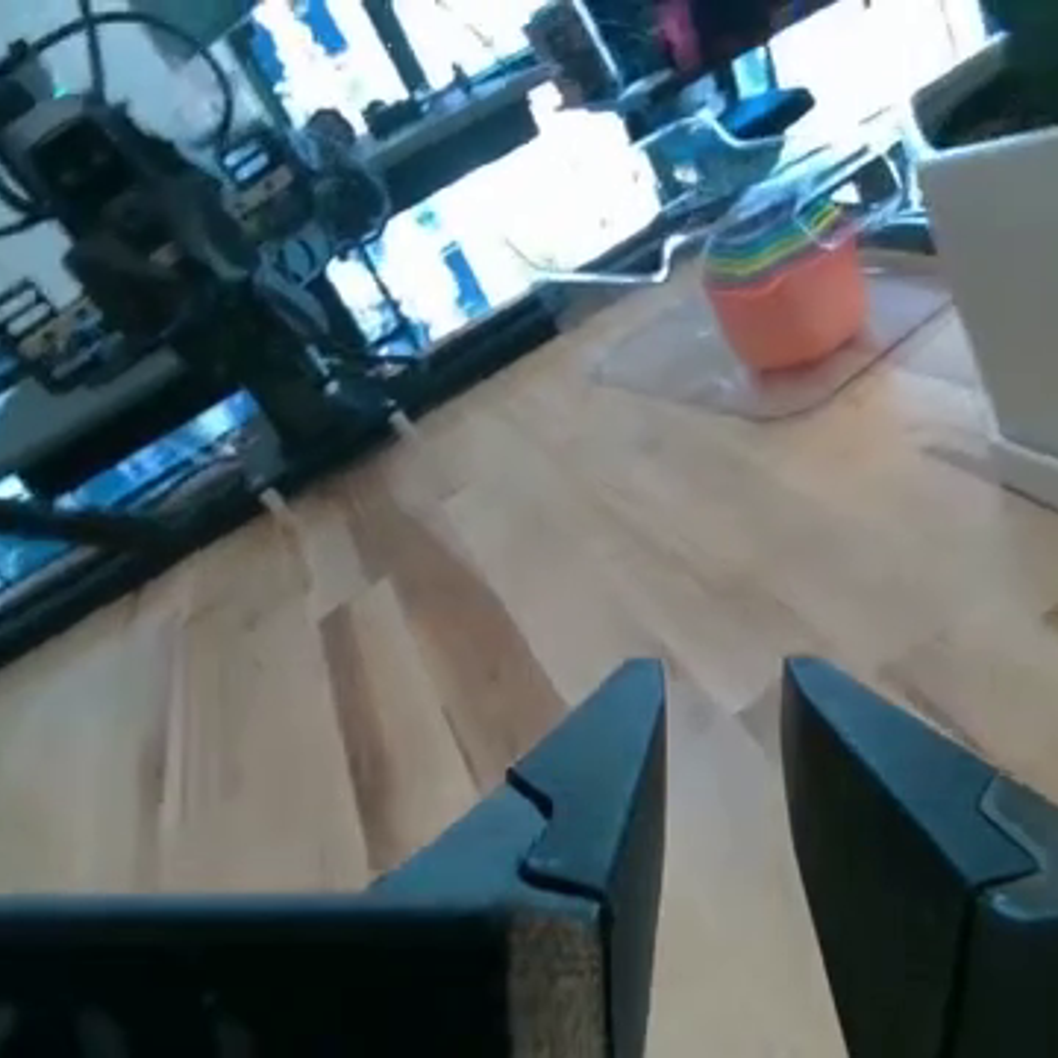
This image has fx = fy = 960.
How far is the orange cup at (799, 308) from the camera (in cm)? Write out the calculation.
Actual size: about 7.8 cm
Edges: (723, 334), (865, 287)
Size in pixels = sqrt((865 - 723)^2 + (334 - 287)^2) = 150 px
Depth = focal length * actual size / size in pixels = 960 * 7.8 / 150 = 49.9 cm
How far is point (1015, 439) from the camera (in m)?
0.334
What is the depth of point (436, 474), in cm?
61.5
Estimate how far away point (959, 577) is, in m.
0.328
